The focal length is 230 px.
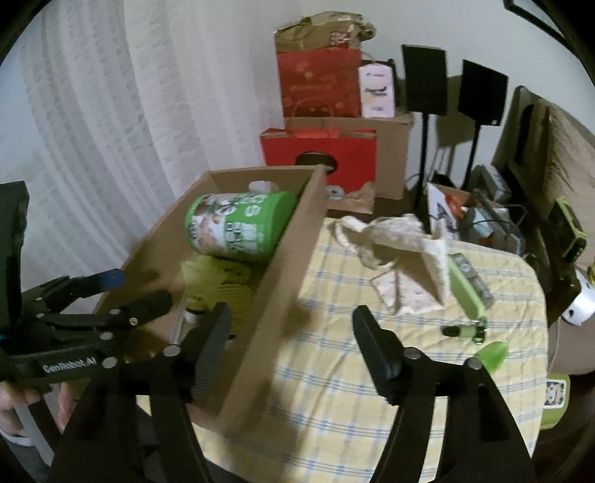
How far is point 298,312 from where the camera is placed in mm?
279

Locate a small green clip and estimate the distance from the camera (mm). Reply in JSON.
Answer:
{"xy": [465, 331], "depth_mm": 207}

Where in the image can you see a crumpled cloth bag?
(402, 253)

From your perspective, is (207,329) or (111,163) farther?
(111,163)

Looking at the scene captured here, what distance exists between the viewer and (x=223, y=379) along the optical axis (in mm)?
146

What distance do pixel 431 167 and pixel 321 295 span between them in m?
0.954

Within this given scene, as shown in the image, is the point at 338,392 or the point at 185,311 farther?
the point at 185,311

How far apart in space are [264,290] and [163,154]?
11.36 inches

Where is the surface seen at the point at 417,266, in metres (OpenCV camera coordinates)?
(0.174, 0.028, 0.283)

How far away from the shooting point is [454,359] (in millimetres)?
194

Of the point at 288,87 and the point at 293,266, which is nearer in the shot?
the point at 293,266

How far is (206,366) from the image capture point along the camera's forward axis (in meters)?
0.073

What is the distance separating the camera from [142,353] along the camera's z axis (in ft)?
0.843

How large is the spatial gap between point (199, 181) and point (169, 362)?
0.387m

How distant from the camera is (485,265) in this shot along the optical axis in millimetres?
267

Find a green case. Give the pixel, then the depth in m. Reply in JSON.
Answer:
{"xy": [467, 286], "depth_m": 0.229}

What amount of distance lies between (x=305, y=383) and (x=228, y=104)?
19.33 inches

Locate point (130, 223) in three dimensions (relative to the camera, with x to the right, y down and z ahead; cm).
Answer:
(-32.8, -4.7, 38.2)

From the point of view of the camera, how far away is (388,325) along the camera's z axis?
24.6 cm

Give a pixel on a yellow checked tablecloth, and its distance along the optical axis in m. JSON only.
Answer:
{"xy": [353, 364], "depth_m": 0.222}

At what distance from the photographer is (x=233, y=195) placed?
0.302 m

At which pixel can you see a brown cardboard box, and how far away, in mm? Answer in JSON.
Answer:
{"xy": [294, 253], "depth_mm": 246}

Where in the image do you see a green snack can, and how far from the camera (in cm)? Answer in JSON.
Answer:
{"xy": [238, 227], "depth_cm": 27.3}
